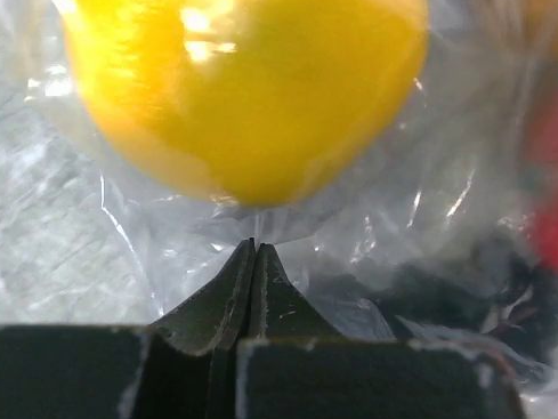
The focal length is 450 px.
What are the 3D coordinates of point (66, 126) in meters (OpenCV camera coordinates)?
(-0.068, -0.027, 0.141)

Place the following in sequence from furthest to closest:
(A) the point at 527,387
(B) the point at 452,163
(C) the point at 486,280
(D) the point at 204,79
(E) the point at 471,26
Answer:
(A) the point at 527,387, (C) the point at 486,280, (B) the point at 452,163, (E) the point at 471,26, (D) the point at 204,79

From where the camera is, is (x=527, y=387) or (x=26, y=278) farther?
(x=527, y=387)

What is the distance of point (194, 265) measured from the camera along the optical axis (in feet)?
0.57

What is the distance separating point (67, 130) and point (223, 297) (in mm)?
85

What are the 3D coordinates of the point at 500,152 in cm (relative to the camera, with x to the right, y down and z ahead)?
(7.6, -2.0, 15.3)

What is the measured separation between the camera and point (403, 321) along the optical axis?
19.0 cm

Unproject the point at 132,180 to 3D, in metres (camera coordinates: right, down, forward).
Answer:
(-0.050, -0.010, 0.151)

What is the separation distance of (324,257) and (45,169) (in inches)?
4.17

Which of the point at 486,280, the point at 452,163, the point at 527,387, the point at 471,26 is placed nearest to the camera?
the point at 471,26

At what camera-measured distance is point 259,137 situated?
0.12m

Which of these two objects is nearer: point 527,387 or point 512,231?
point 512,231

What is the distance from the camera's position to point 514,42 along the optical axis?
136mm

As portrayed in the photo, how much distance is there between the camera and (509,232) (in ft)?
0.55

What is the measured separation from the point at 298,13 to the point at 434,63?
2.09 inches

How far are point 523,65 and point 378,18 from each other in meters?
0.06

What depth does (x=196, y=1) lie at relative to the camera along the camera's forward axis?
0.10 meters

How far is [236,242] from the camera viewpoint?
0.17 m

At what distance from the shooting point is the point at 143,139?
0.392 feet

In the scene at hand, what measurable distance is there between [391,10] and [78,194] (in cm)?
11.7

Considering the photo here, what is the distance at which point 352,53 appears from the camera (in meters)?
0.12

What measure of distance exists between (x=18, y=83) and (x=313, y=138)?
0.301 feet
